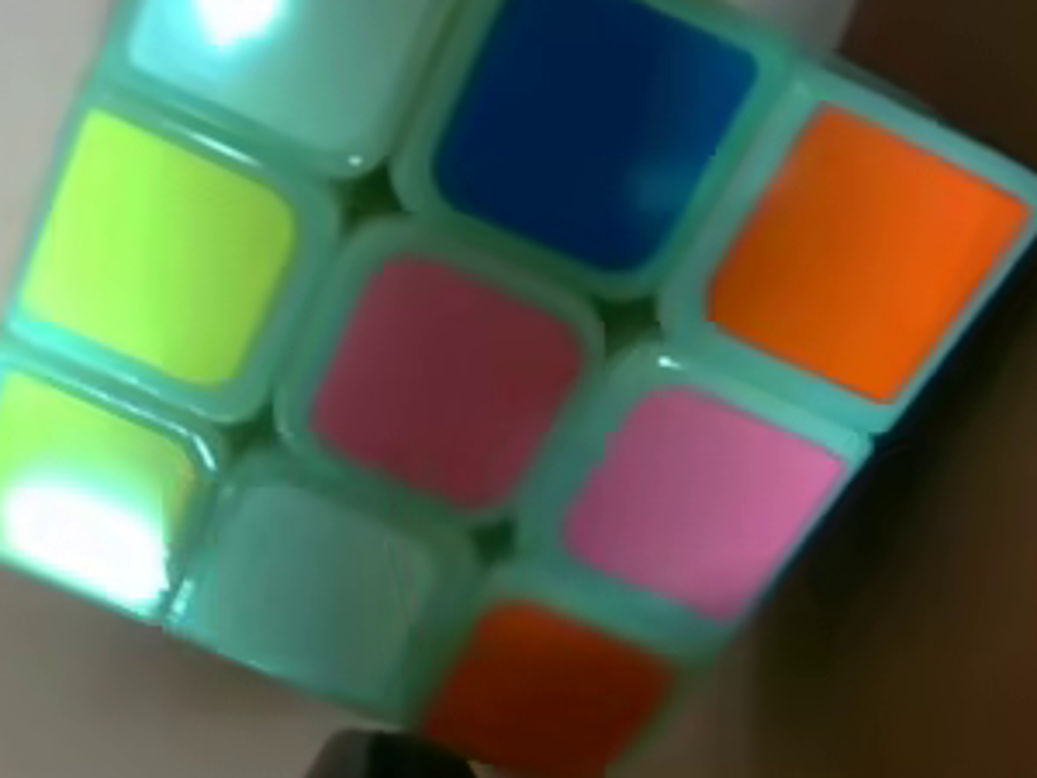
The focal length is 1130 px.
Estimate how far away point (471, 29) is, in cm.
6.6
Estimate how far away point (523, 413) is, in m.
0.076
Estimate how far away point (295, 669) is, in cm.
8.6
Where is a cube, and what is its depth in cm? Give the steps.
Position in the image: (447, 344)
Endpoints: (312, 319), (552, 426)
Size in the image = √((552 − 312)² + (426 − 319)²) = 263 px
Real size ≈ 1.8 cm
Depth = focal length × real size ÷ size in the image = 1130 × 1.8 ÷ 263 = 7.7 cm
